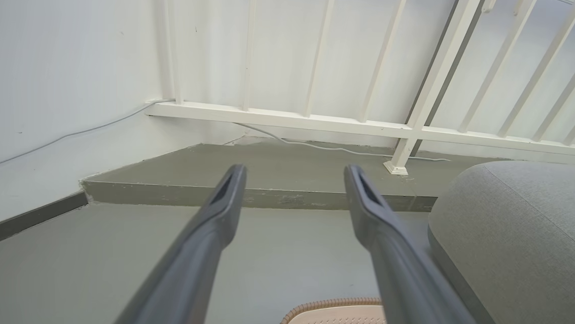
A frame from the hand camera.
Operator: Tell me the distance from the viewpoint to the spot at x=309, y=224.
(a) 29.3 inches
(b) 15.9 inches
Robot: a
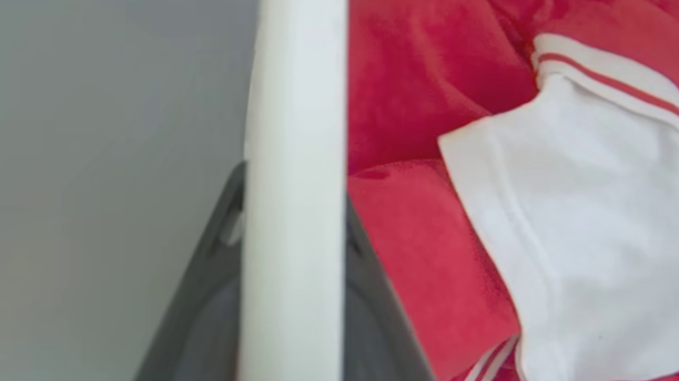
Operator: Tell me the distance from the viewpoint to the spot at x=642, y=296.
(a) 4.8 inches
(b) 7.0 inches
Robot: b
